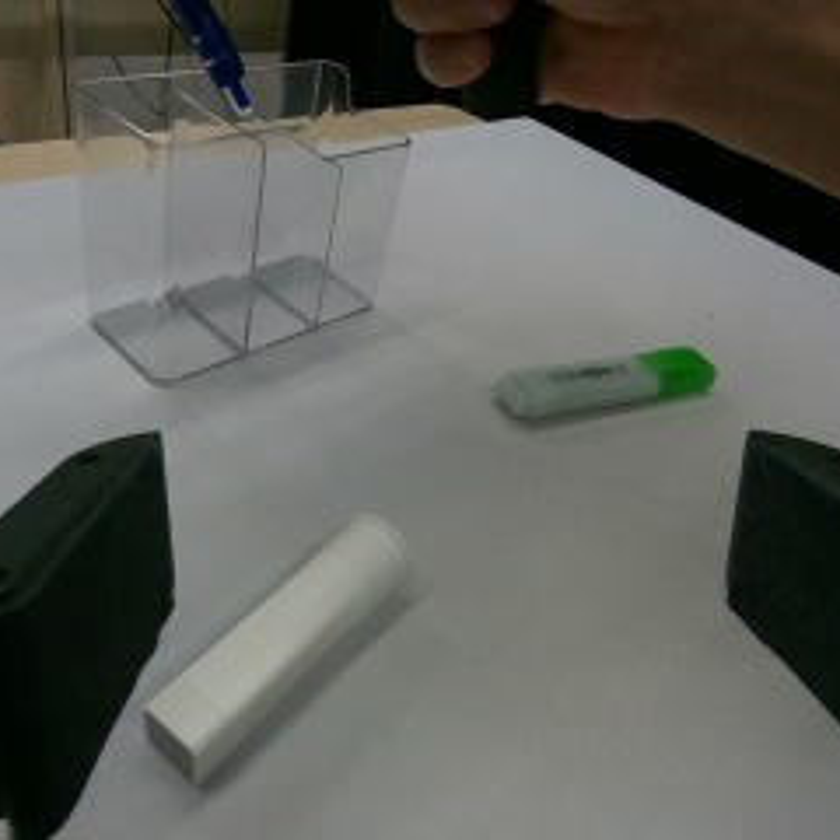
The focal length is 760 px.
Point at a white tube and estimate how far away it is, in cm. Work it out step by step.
Pixel: (288, 638)
Edges: (166, 752), (391, 527)
Span in the image = √((391 − 166)² + (752 − 527)²) = 318 px
Real span ≈ 8.9 cm
Distance = focal length × real span ÷ span in the image = 760 × 8.9 ÷ 318 = 21.3 cm
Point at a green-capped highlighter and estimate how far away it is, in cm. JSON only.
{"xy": [603, 383], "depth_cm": 34.9}
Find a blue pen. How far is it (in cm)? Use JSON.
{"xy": [215, 54], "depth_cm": 24.8}
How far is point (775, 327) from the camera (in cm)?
45.5
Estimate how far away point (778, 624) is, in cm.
8.7
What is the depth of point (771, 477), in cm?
8.8
